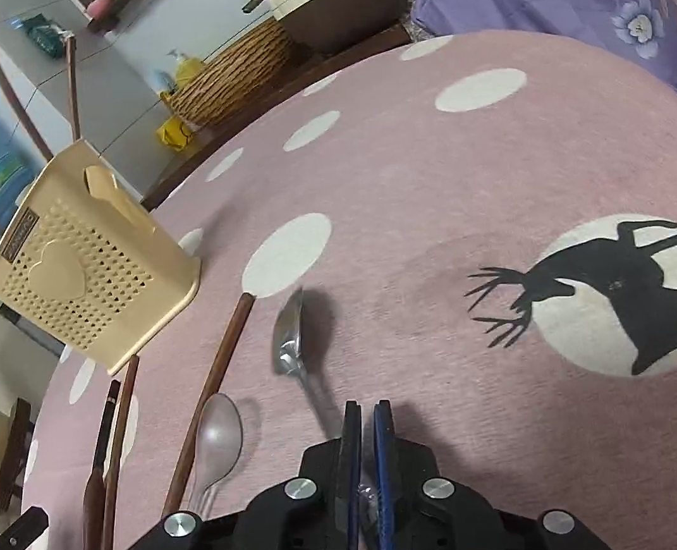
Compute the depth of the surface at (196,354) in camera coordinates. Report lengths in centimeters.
23.2 centimeters.
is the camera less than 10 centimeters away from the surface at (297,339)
No.
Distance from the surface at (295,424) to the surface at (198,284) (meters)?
0.183 meters.
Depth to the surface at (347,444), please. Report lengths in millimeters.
95 millimeters.
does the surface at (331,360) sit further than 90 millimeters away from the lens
Yes.
